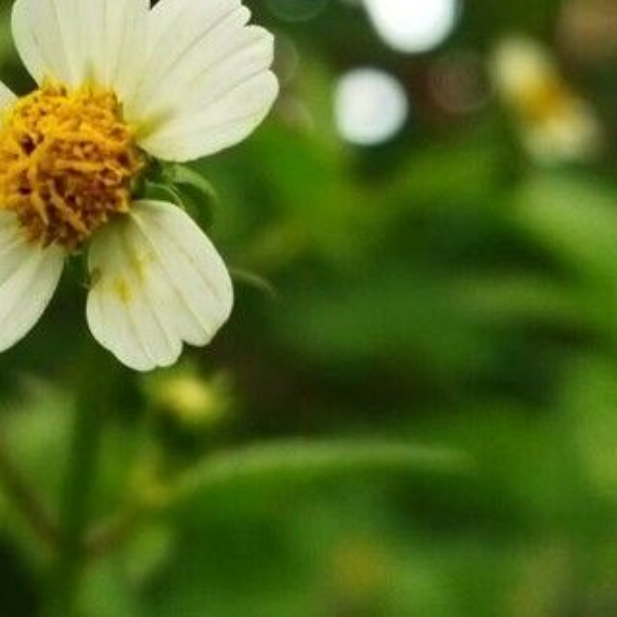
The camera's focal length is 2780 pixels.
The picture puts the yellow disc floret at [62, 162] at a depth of 7in.
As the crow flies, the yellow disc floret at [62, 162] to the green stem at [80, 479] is 1in.
